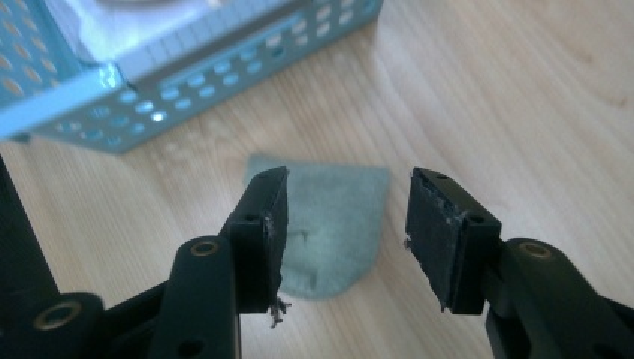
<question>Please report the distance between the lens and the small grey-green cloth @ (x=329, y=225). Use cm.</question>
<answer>Maybe 18.6 cm.</answer>
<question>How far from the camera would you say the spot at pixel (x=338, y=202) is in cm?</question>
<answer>I'd estimate 18.7 cm.</answer>
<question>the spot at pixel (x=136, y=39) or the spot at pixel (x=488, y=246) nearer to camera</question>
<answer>The spot at pixel (x=488, y=246) is in front.</answer>
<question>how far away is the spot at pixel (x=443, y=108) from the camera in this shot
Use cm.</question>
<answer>19.5 cm from the camera.</answer>
